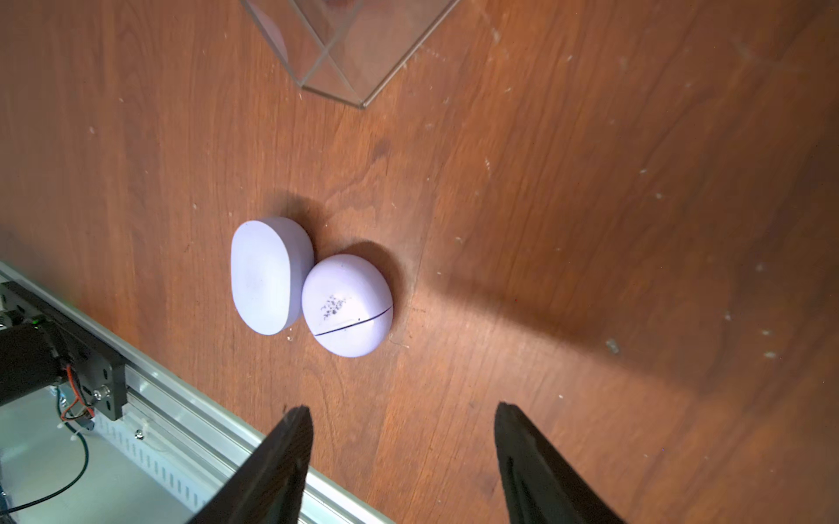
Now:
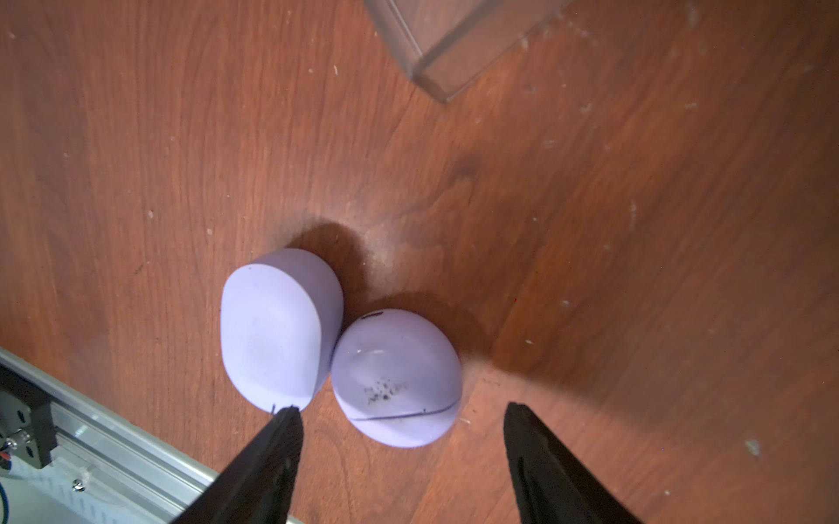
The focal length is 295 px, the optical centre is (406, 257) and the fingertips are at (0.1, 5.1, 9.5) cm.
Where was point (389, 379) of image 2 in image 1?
[335, 297]
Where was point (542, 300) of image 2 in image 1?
[442, 239]
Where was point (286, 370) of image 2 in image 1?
[268, 295]
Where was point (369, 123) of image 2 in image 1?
[322, 128]
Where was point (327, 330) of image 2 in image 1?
[296, 267]
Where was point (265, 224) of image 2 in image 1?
[264, 204]
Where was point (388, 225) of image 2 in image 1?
[339, 195]
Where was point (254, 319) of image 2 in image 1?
[247, 259]
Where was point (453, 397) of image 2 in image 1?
[380, 311]
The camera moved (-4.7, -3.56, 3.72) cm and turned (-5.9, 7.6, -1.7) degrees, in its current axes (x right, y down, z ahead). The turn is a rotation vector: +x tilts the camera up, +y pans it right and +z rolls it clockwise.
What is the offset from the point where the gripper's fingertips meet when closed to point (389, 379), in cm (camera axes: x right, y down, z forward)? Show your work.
Match in image 1: (335, 297)
Lens distortion: small
Corrected for the turn = (335, 297) rotated by (5.9, -7.6, 1.7) degrees = (292, 265)
Parallax in y = 265 - 379 = -114 px
Pixels from centre = 265 - 257 = 8 px
Depth = (focal length · move down - pixels from centre · move ahead) / parallax = (295 · (-3.56) - 8 · 3.72) / (-114) = (-1050.2 - 29.76) / (-114) = -1079.96 / (-114) = 9.5 cm
Right of the camera ≈ -0.5 cm
Down from the camera ≈ 3.7 cm
Offset = (right, down, depth) - fingertips = (-0.5, 3.7, 9.5) - (0.1, 5.1, 9.5) = (-0.6, -1.4, 0.0) cm
Would the fingertips close on that exact spot? maybe
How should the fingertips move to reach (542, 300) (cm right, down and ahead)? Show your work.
Match in image 1: (442, 239)
Lens distortion: small
Corrected for the turn = (442, 239) rotated by (5.9, -7.6, 1.7) degrees = (404, 209)
Parallax in x = 404 - 542 = -138 px
Pixels from centre = 404 - 406 = -2 px
Depth = (focal length · move right - pixels from centre · move ahead) / parallax = (295 · (-4.7) - (-2) · 3.72) / (-138) = (-1386.5 - (-7.44)) / (-138) = -1379.06 / (-138) = 10.0 cm
Right of the camera = (x - centre x) · depth / focal length = (542 - 406) · 10.0 / 295 = 4.6 cm
Down from the camera = (y - centre y) · depth / focal length = (300 - 257) · 10.0 / 295 = 1.5 cm
Offset = (right, down, depth) - fingertips = (4.6, 1.5, 10.0) - (0.1, 5.1, 9.5) = (4.5, -3.6, 0.5) cm
Would the fingertips close on that exact spot? no
